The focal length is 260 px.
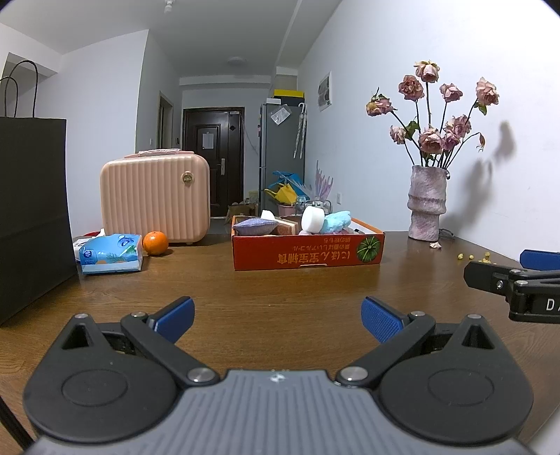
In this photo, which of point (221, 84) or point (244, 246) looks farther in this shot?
point (221, 84)

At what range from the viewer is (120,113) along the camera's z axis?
231.8 centimetres

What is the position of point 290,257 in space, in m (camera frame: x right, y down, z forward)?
(0.023, 0.047, 0.527)

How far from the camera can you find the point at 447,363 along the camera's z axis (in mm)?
55

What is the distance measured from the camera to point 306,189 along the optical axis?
9.607 ft

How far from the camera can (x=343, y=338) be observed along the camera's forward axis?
30.5 centimetres

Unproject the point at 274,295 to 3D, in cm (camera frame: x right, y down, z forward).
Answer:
(-0.7, 10.0, 42.0)

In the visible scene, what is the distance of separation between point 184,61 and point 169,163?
12.869 ft

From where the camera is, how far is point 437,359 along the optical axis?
2.29 inches

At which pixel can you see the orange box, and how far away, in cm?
[308, 250], 52.9 cm

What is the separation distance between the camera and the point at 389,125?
1304mm

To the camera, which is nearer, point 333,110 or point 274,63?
point 333,110

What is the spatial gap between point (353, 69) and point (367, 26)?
39.8 centimetres

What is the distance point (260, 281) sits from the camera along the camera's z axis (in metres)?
0.475

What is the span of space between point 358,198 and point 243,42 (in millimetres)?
2818

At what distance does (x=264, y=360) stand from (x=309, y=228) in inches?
14.62

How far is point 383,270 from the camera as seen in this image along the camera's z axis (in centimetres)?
53.0

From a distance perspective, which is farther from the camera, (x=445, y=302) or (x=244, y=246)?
(x=244, y=246)
